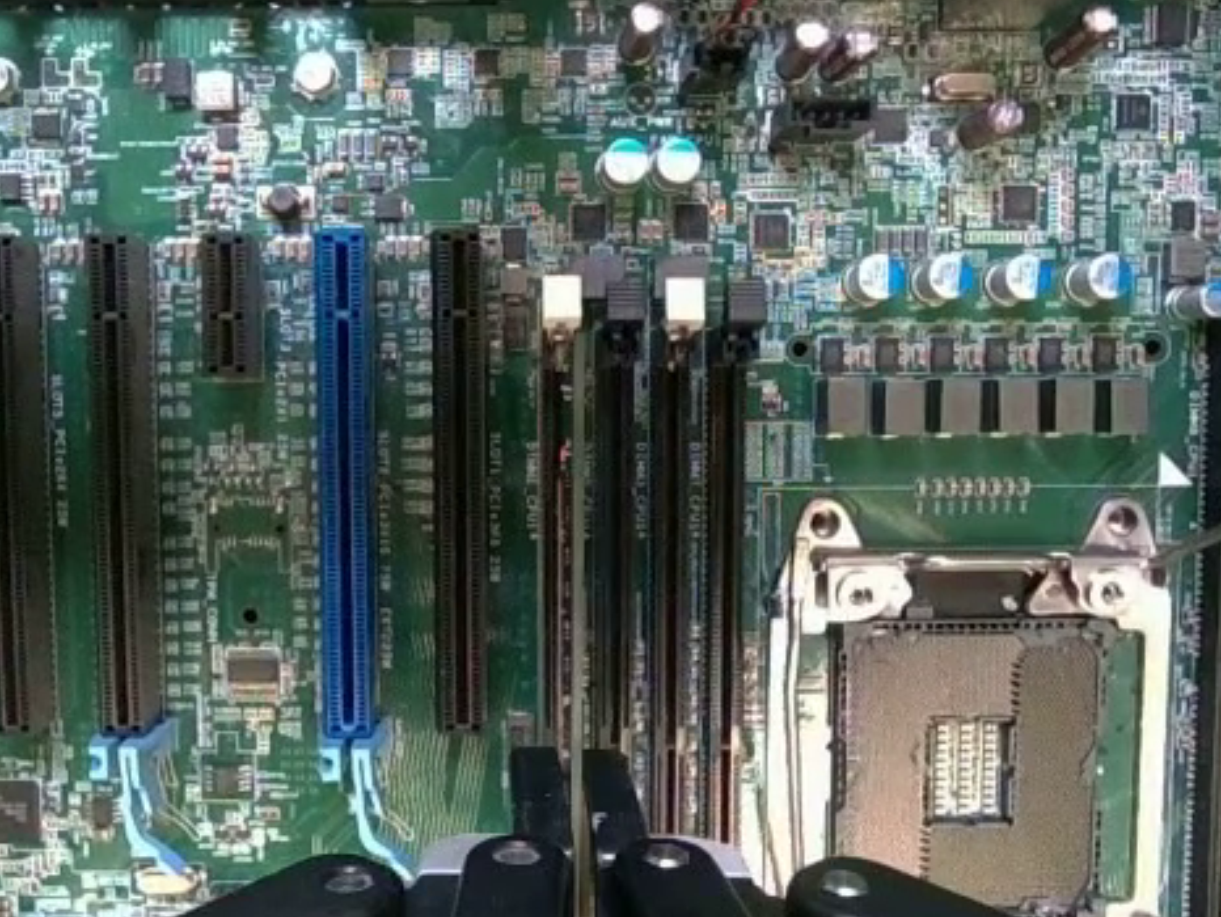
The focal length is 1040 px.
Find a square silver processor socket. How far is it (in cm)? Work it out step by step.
Location: (976, 753)
Edge pixels: (766, 717), (1169, 723)
Size in pixels = sqrt((1169 - 766)^2 + (723 - 717)^2) = 403 px
Physical size: about 7.7 cm
Distance = focal length * physical size / size in pixels = 1040 * 7.7 / 403 = 19.9 cm
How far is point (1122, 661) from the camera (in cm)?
19.4
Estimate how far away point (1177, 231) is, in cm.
19.0
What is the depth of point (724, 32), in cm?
16.6
